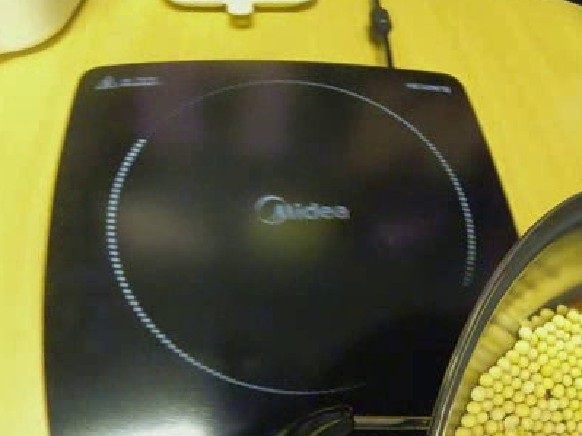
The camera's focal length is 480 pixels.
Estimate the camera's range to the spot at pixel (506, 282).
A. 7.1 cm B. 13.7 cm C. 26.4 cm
B

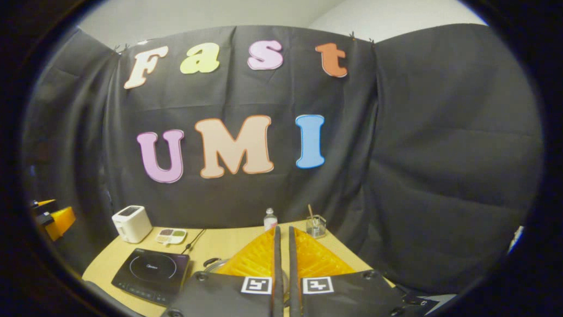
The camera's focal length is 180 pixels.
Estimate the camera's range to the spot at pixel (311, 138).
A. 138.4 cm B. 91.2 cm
B

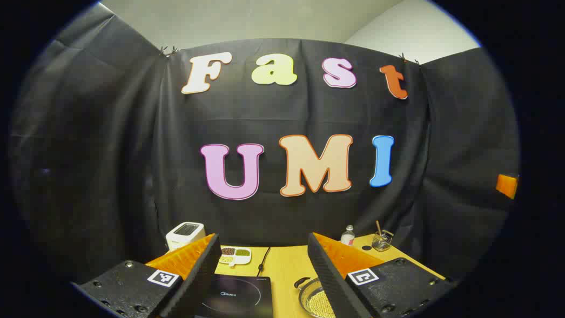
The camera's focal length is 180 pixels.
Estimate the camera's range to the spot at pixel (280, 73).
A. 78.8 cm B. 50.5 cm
A

